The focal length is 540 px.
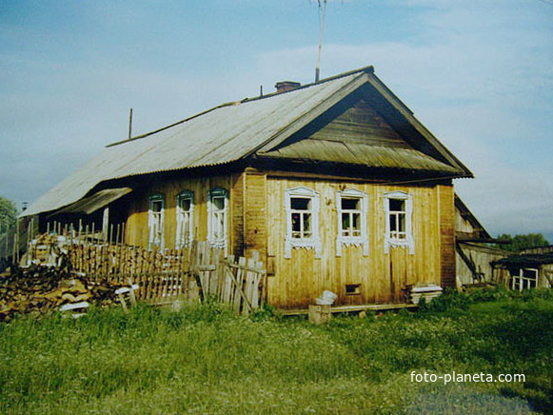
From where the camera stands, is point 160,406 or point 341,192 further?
point 341,192

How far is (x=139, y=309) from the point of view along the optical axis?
9877 mm

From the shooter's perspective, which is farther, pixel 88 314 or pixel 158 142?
pixel 158 142

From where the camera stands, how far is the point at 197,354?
7736 mm

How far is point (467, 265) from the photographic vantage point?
20291 mm

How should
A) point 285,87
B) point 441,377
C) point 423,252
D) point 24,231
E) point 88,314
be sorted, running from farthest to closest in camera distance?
point 24,231
point 285,87
point 423,252
point 88,314
point 441,377

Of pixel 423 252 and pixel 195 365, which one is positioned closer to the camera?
pixel 195 365

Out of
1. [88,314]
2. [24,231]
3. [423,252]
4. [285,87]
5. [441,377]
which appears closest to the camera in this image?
[441,377]

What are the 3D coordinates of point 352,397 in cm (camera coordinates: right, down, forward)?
(85, 212, 602)

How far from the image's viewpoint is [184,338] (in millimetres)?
8361

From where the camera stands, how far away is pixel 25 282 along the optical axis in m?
9.58

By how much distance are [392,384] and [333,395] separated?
0.93 meters

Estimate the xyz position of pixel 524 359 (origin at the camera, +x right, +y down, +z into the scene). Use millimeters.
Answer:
(3706, 2264, 8044)

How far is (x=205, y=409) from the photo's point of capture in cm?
551

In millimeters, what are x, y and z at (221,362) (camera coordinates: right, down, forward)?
(-760, 2130, 7431)

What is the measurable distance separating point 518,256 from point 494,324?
11.5 metres

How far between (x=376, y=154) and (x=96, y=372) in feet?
32.2

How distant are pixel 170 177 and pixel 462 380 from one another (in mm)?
10656

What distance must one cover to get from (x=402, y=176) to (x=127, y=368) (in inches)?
387

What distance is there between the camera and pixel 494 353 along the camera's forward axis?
27.4 ft

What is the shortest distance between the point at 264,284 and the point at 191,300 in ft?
5.90

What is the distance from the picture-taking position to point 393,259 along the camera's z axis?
46.8 ft

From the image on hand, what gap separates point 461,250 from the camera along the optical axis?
66.1 feet
